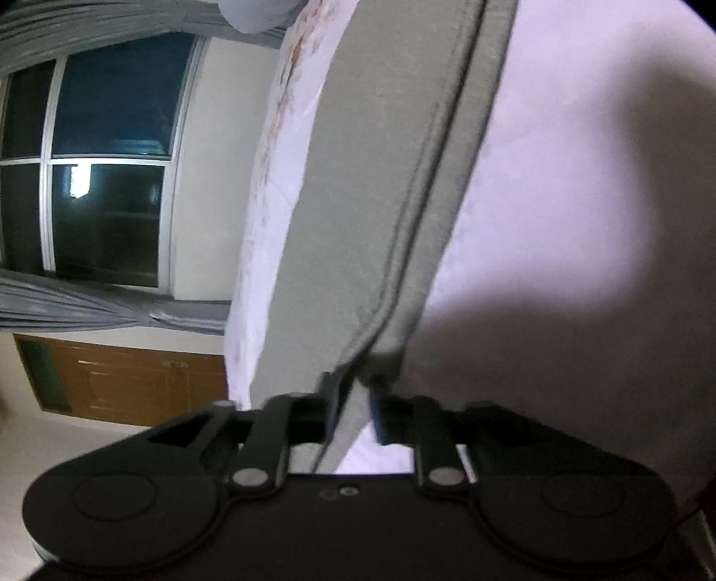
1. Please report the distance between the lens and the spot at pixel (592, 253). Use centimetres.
6.8 centimetres
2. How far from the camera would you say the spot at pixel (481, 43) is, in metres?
0.091 metres
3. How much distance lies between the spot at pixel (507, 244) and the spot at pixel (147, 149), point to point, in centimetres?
201.3 centimetres
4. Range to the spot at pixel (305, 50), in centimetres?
46.0 centimetres
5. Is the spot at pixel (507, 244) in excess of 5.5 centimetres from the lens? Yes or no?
yes
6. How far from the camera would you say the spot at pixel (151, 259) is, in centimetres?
179.2 centimetres
